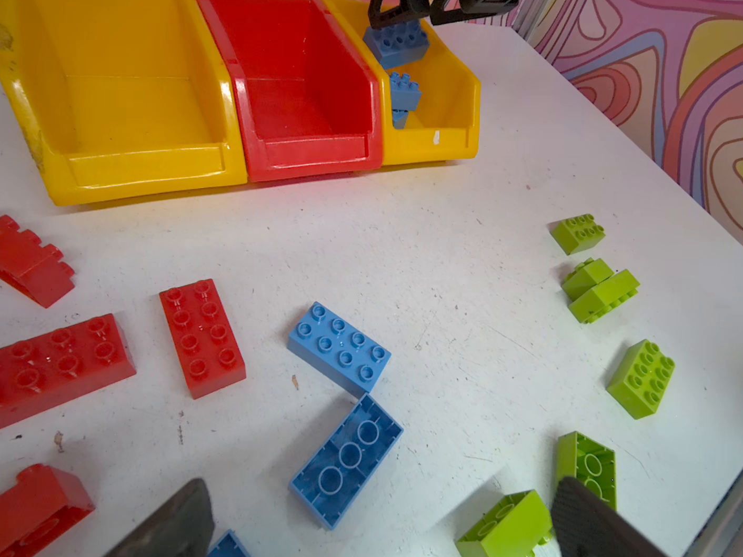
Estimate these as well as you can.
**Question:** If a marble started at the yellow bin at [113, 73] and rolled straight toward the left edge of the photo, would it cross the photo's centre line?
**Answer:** no

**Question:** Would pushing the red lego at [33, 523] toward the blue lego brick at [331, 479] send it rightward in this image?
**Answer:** yes

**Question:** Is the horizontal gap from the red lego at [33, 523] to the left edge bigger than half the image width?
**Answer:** no

